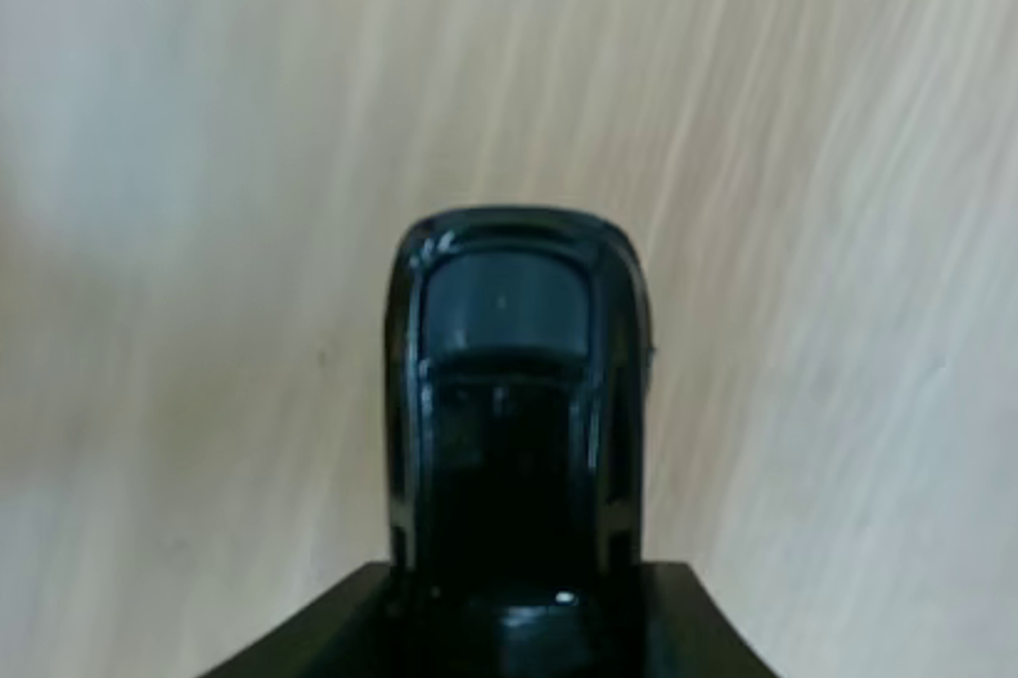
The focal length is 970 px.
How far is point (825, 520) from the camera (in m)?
0.17
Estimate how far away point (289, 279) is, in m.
0.16
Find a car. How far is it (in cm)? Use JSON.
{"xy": [520, 304], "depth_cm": 10.2}
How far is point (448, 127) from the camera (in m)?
0.16
